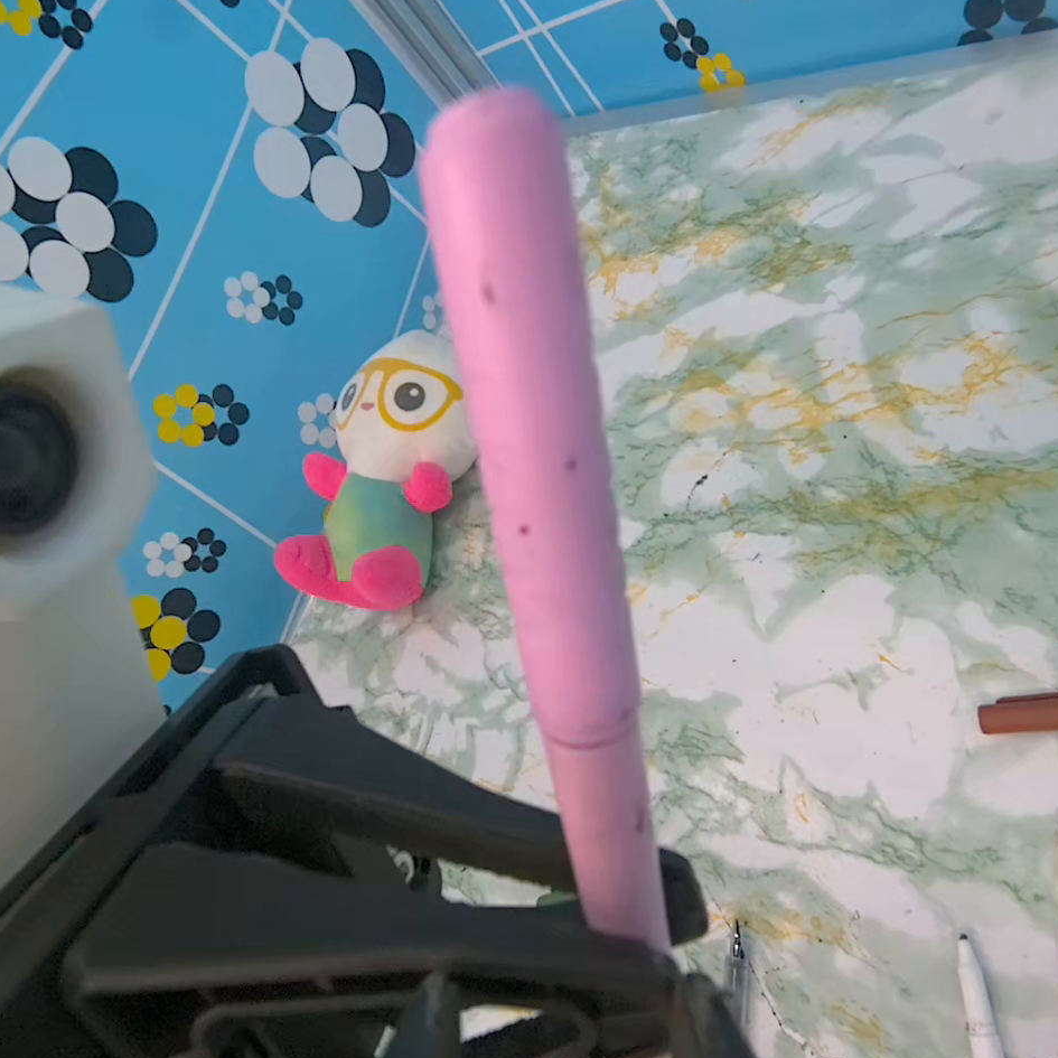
What's the distance from my viewpoint to the plush toy, in m? Answer in JSON.
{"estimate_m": 0.514}
Determine the physical width of the pink pen cap. In m, please. Answer in JSON.
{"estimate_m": 0.012}
Before I go further, how long is the pink pen cap, in m? Answer in JSON.
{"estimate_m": 0.089}
